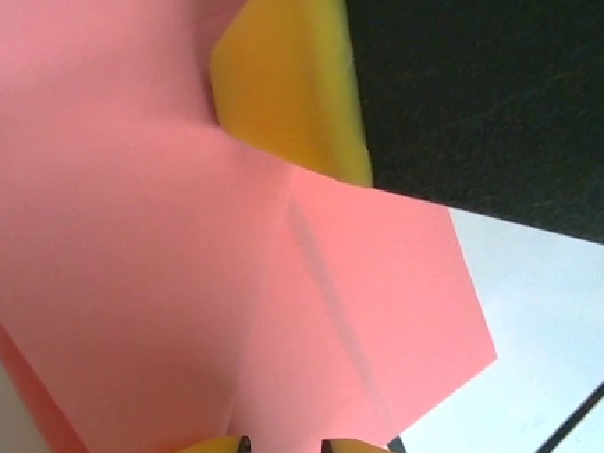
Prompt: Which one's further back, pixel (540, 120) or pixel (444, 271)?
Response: pixel (444, 271)

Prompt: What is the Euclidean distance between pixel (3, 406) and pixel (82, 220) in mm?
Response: around 33 mm

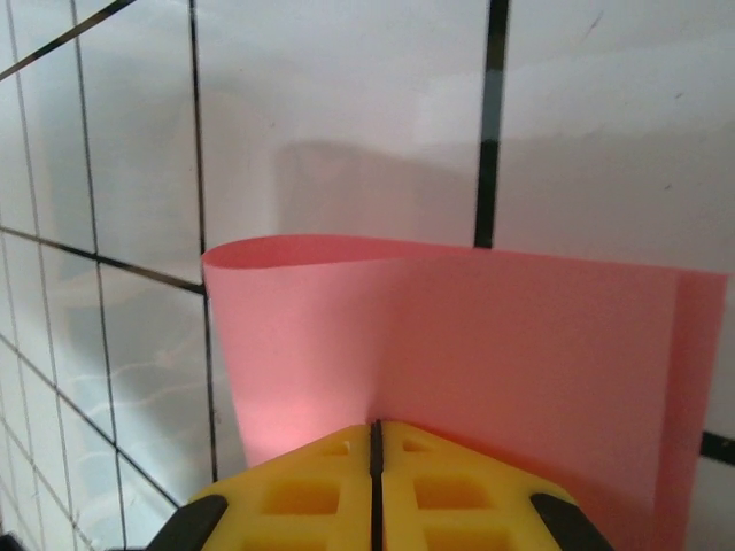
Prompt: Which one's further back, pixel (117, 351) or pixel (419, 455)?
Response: pixel (117, 351)

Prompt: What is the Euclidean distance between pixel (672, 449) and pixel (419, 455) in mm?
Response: around 38 mm

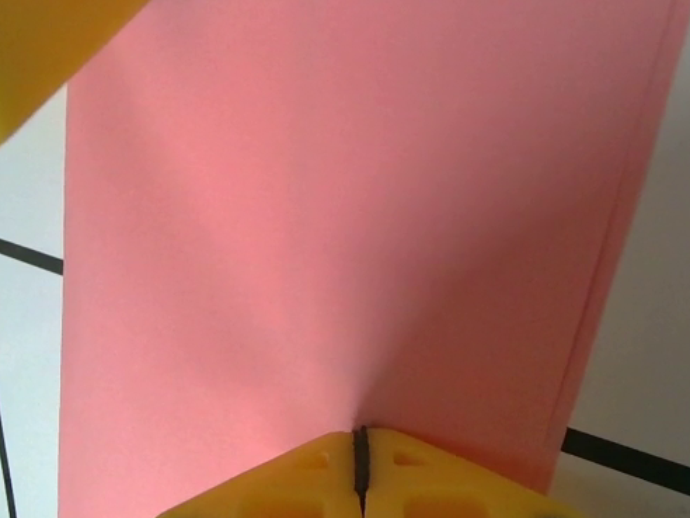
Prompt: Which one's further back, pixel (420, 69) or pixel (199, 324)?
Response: pixel (199, 324)

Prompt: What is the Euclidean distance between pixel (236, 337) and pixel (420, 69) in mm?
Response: around 57 mm

